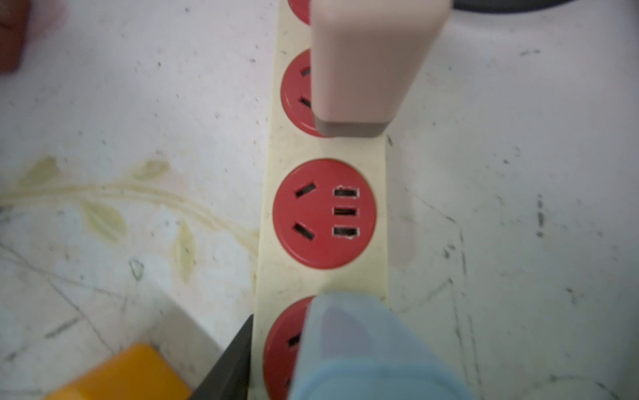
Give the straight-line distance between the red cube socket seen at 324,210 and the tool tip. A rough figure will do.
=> The straight-line distance between the gripper tips and the red cube socket seen at 324,210 is 5 centimeters.
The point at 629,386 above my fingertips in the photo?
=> No.
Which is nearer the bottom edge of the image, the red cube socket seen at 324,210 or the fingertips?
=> The fingertips are closer to the bottom edge than the red cube socket seen at 324,210.
